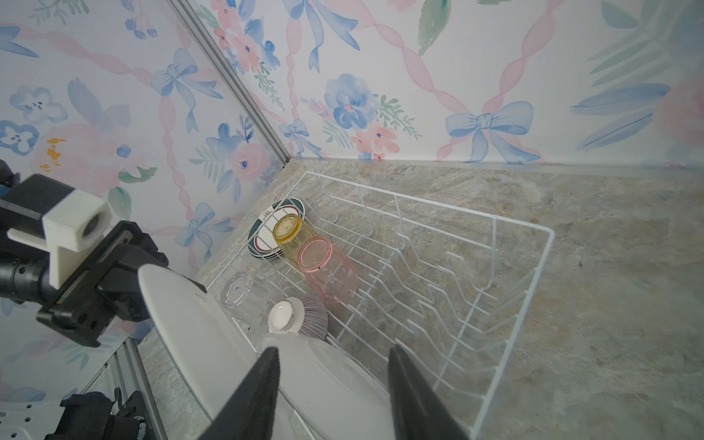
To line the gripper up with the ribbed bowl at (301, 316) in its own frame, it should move 0.048 meters to the left and 0.219 meters down.
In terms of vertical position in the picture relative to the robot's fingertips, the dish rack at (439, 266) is further up.
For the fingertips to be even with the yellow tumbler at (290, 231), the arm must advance 0.346 meters.
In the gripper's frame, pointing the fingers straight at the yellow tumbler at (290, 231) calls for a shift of 0.076 meters to the left and 0.141 meters down.
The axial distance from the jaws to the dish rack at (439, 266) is 0.267 meters.
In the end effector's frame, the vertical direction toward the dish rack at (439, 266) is down.
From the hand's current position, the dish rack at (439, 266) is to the right.
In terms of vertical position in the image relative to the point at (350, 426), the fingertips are further up.
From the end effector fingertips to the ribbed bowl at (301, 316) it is 0.319 meters.
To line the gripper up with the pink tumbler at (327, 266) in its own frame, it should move 0.006 meters to the left and 0.148 meters down.
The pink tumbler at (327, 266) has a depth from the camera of 0.387 meters.
